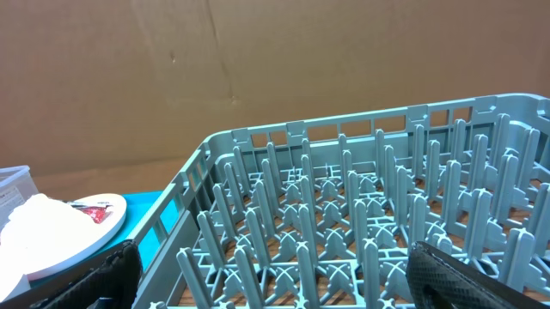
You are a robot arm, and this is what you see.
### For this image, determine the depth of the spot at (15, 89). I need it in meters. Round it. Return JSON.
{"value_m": 0.65}

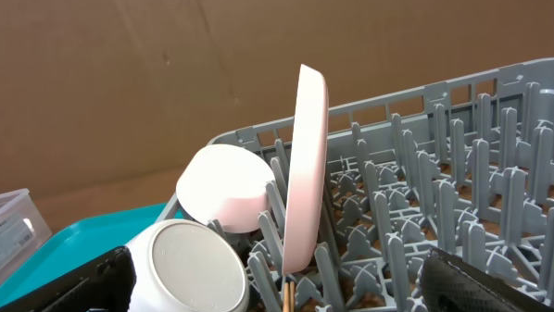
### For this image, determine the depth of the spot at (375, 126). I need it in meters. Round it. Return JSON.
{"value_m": 0.45}

